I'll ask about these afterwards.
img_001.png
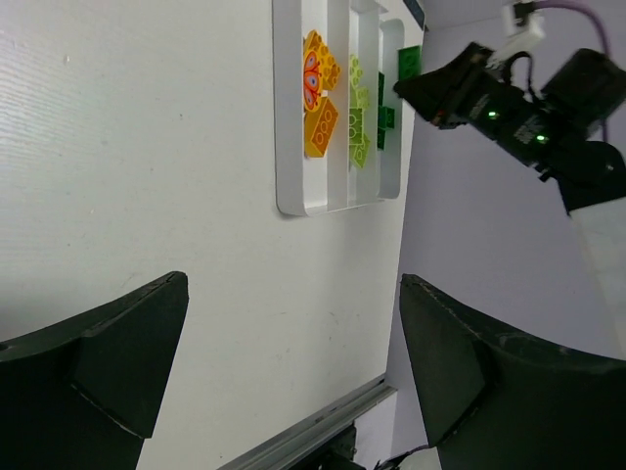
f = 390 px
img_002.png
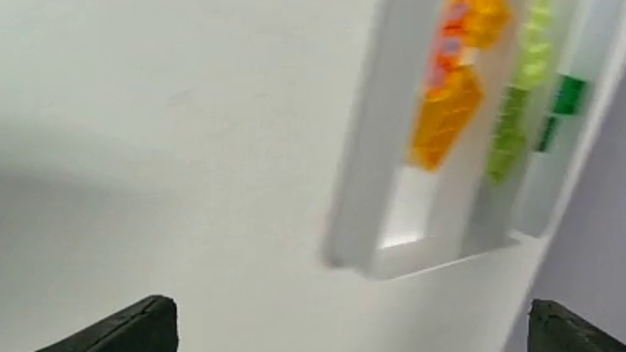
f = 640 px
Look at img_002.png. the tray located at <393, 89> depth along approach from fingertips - 0.202 meters
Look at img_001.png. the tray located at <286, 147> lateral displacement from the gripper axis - left: 0.017 meters
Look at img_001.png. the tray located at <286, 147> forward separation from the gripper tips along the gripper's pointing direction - 0.251 meters
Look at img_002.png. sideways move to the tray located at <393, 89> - right: 0.015 meters
